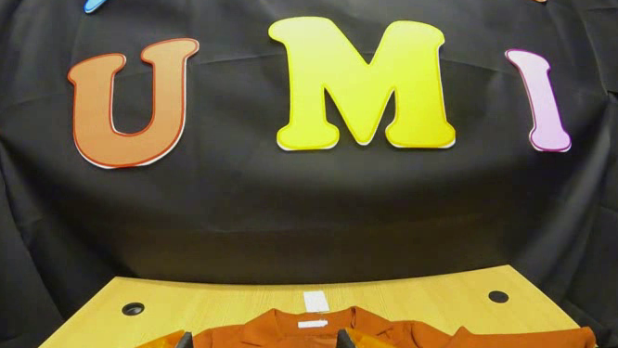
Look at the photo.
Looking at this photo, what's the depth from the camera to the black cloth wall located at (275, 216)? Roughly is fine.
About 0.58 meters from the camera.
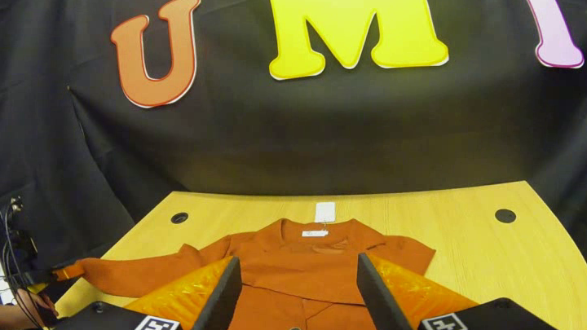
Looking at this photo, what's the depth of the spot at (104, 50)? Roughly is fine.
About 0.54 meters from the camera.
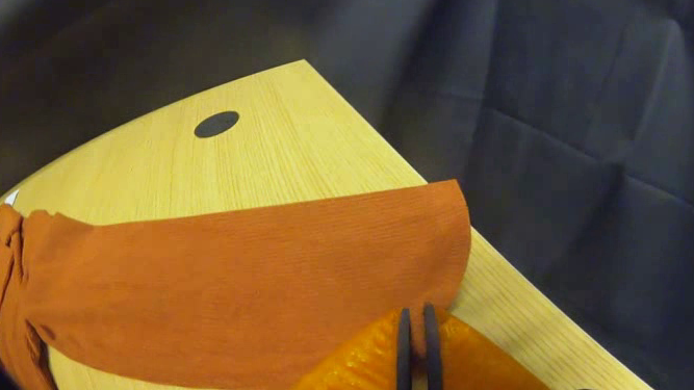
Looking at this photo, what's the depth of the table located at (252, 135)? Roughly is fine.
About 0.31 meters from the camera.
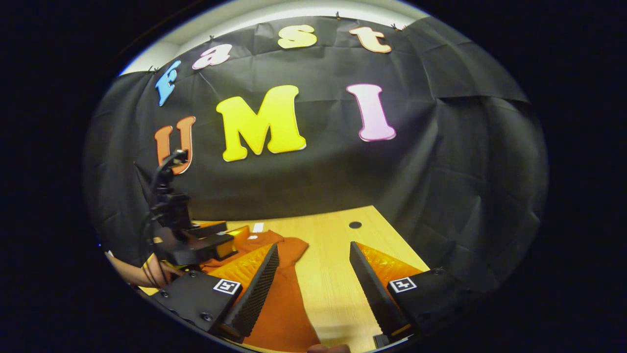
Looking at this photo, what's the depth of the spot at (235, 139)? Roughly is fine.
About 0.57 meters from the camera.
